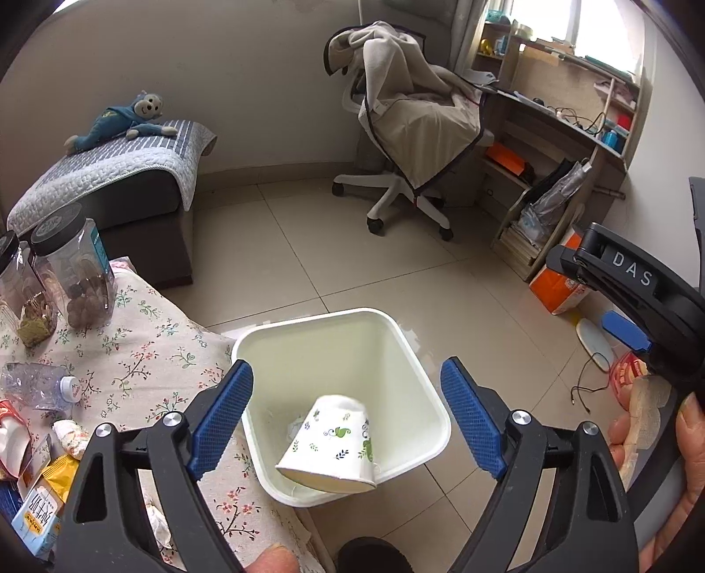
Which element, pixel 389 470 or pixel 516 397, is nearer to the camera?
pixel 389 470

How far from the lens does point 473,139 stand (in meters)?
0.71

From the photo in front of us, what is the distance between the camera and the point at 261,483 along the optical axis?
0.20 m

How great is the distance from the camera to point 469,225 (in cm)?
124.8

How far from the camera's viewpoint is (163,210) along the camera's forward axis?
47.8 centimetres

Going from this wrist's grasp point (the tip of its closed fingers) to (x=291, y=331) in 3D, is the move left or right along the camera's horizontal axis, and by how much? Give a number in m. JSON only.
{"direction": "left", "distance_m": 0.073}

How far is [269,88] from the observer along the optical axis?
0.86 meters

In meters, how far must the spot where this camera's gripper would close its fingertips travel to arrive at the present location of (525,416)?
0.09

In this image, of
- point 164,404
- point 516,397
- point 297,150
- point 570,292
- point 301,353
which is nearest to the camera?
point 164,404

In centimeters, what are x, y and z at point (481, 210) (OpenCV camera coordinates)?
(80.9, -49.2, 144.8)

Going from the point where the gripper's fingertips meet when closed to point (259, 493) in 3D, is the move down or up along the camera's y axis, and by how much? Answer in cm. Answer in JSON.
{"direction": "down", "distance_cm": 16.0}

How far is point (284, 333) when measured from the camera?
1.127 feet

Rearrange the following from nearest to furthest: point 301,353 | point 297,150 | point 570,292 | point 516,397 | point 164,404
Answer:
point 164,404 < point 301,353 < point 516,397 < point 570,292 < point 297,150

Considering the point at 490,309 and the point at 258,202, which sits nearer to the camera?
the point at 490,309

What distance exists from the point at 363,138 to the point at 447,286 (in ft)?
2.84

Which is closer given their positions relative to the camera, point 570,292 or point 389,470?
point 389,470

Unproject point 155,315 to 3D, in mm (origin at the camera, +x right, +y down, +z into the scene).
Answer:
(-278, 34, 324)

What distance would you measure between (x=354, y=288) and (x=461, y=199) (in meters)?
0.99

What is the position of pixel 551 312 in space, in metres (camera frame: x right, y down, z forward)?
(0.851, 0.086, 0.898)

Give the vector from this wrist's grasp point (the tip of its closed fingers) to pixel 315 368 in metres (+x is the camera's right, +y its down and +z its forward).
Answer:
(-0.050, 0.086, 0.286)

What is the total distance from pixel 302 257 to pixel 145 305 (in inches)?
22.02

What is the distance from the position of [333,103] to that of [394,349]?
117.0 cm

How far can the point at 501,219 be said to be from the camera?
136.8 cm

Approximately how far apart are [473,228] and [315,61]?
3.575 feet

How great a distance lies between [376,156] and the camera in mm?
1244

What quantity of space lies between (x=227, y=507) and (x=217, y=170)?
1.21m

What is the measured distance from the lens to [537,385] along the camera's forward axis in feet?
2.13
